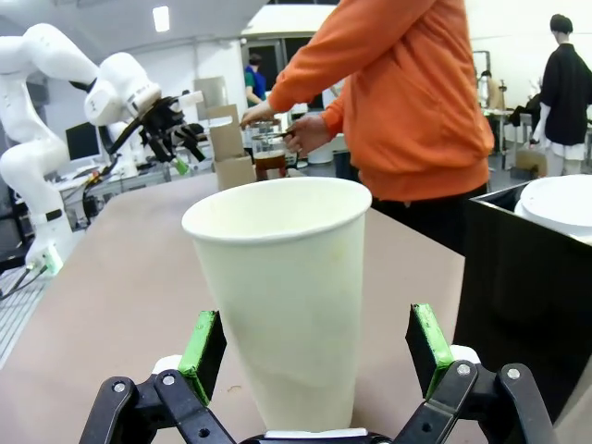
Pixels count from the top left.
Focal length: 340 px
the surface at [529, 17] distance from lens: 4.35m
the surface at [328, 266] distance from lens: 0.13m
depth to the surface at [521, 84]: 5.22m
